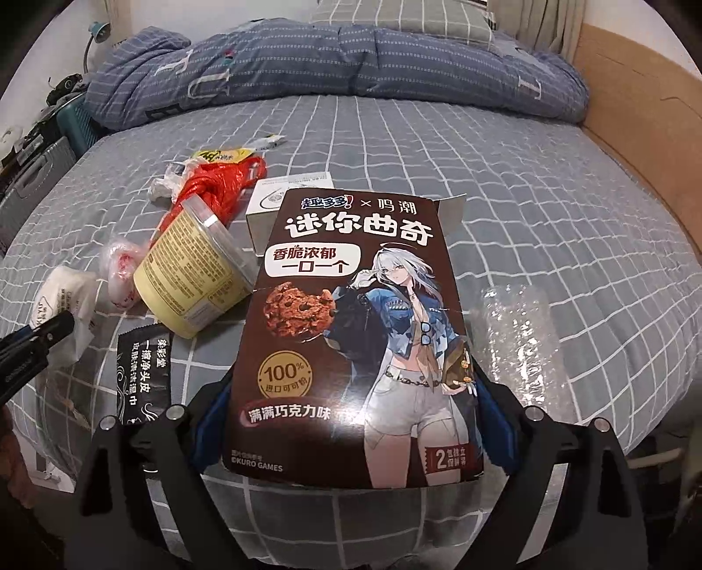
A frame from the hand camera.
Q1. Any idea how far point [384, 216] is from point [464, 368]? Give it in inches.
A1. Looks like 3.4 inches.

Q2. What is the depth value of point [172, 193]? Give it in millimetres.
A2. 239 millimetres from the camera.

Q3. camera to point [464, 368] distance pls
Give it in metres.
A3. 0.090 metres.

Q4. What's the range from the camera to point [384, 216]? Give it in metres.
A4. About 0.138 metres from the camera.

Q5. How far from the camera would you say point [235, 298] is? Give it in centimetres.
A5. Looks like 16.2 centimetres.

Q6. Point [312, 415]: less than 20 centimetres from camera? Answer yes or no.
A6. yes

